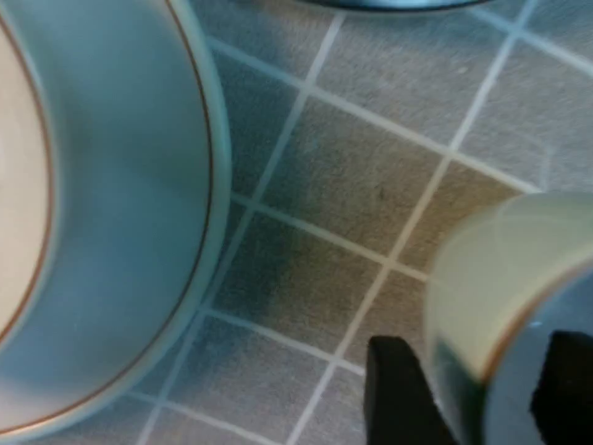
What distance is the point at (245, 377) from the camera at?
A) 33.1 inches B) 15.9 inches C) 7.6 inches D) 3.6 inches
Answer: C
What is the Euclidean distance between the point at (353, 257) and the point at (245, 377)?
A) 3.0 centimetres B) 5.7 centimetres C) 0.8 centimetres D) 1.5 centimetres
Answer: B
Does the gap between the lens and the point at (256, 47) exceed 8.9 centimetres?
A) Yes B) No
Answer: A
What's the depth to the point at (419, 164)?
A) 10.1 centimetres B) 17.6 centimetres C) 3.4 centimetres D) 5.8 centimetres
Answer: B
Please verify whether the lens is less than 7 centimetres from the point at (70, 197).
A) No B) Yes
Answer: A
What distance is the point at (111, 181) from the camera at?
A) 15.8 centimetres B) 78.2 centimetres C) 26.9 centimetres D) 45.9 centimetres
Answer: A
